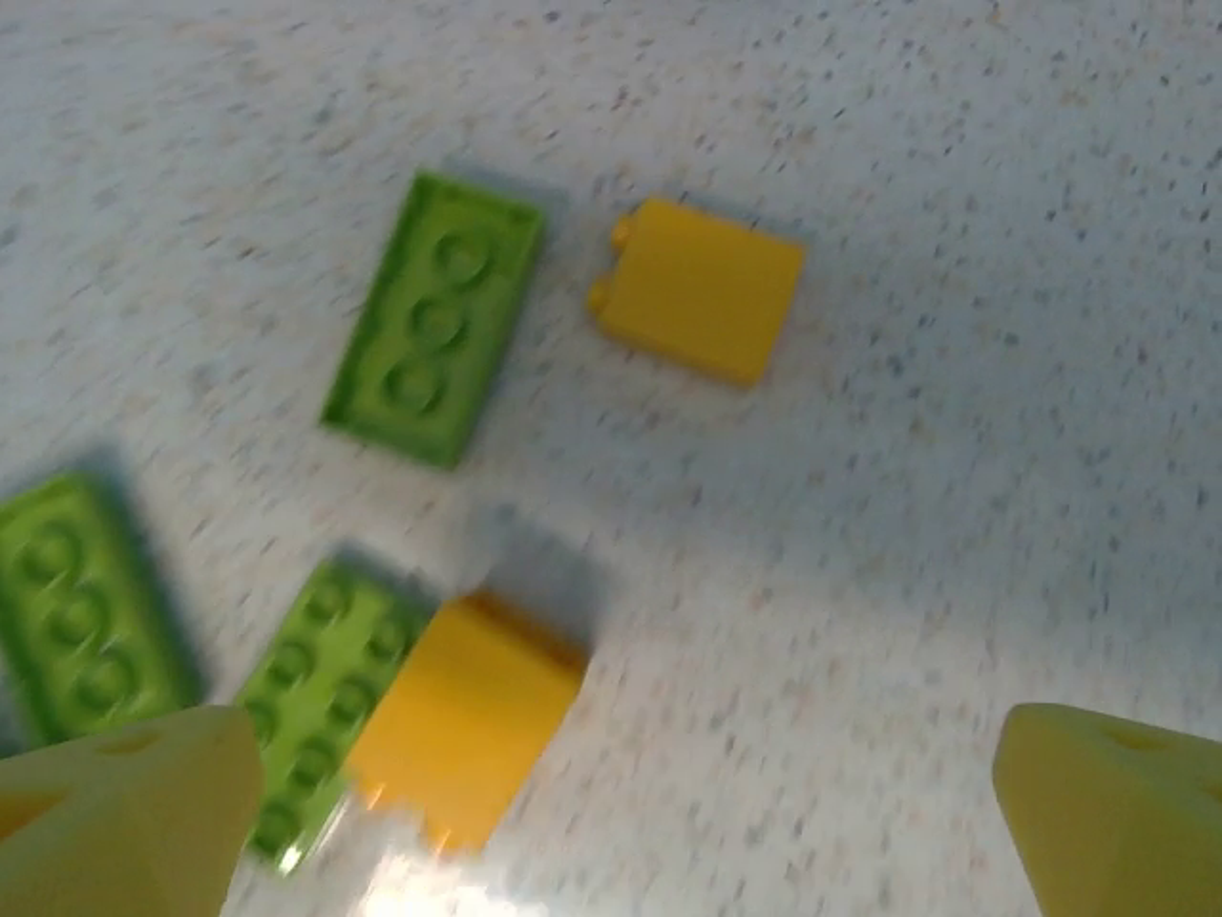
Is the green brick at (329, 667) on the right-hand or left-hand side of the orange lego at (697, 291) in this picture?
Left
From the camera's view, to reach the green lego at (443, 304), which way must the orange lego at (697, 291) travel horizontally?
Left
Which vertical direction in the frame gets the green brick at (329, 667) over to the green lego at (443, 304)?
Up
